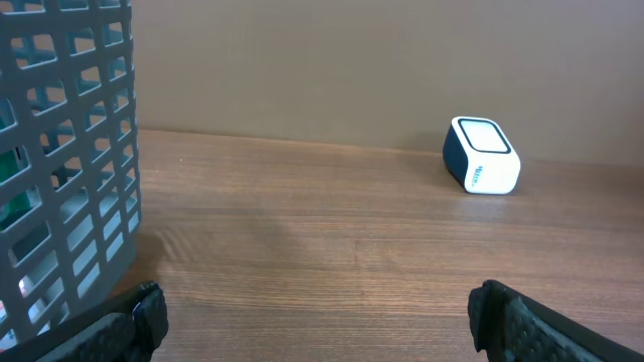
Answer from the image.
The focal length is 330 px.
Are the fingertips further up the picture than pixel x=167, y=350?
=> yes
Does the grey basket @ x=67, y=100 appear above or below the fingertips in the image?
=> above
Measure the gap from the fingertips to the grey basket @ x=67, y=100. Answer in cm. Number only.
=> 19.2
